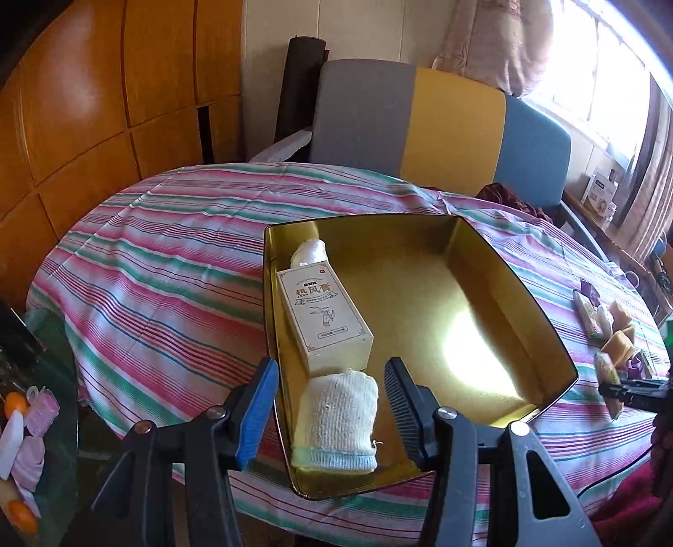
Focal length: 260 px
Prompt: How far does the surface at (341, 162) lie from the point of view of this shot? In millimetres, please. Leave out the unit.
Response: 951

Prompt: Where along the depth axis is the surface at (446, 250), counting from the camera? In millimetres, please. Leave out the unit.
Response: 354

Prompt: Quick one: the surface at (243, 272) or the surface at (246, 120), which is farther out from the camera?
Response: surface at (246, 120)

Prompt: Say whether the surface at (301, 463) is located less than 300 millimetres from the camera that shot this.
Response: Yes

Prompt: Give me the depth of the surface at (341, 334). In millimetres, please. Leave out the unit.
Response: 185

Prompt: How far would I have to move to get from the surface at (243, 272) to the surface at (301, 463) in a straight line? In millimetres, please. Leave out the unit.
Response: 237

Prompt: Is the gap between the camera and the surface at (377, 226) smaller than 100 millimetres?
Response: No

